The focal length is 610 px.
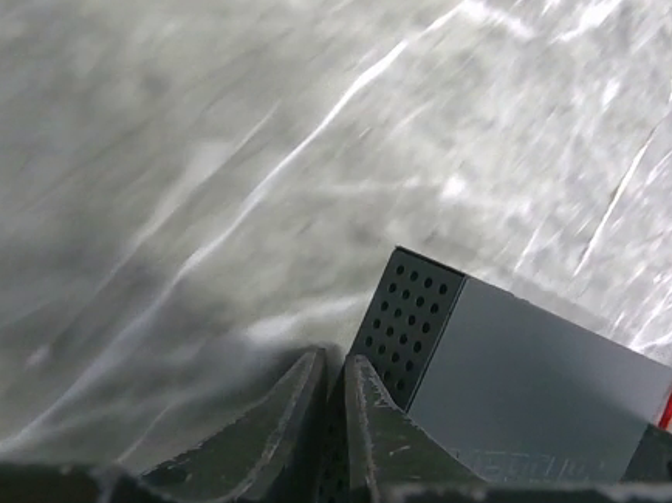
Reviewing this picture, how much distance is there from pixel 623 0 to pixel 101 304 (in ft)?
0.571

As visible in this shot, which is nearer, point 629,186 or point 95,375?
point 95,375

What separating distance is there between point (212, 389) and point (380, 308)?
0.048 meters

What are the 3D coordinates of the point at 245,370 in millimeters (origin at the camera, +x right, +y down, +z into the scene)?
(-21, 27, 139)

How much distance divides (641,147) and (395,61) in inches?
5.05

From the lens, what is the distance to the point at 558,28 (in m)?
0.172

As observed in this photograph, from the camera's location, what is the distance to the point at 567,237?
0.681ft

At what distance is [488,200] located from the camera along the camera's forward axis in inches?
6.90

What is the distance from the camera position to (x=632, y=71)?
0.663ft

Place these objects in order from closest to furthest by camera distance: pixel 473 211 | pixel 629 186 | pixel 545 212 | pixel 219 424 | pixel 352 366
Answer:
1. pixel 219 424
2. pixel 352 366
3. pixel 473 211
4. pixel 545 212
5. pixel 629 186

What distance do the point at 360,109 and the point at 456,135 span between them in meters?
0.034

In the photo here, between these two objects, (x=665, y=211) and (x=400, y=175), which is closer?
(x=400, y=175)

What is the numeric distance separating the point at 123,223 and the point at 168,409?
0.042 m

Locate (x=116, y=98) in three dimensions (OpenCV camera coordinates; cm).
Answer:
(-3.7, -2.6, 10.6)

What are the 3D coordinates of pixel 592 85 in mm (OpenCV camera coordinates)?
(80, -52, 190)

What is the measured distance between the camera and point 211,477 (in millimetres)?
77

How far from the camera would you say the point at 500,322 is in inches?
6.34

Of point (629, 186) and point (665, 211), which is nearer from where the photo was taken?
point (629, 186)

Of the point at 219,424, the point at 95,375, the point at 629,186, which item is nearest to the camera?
the point at 219,424

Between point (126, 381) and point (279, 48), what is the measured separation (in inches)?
2.86

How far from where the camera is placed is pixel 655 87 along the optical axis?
0.214 meters

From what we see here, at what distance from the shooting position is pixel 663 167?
0.776 feet

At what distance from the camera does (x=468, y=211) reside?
0.171 m
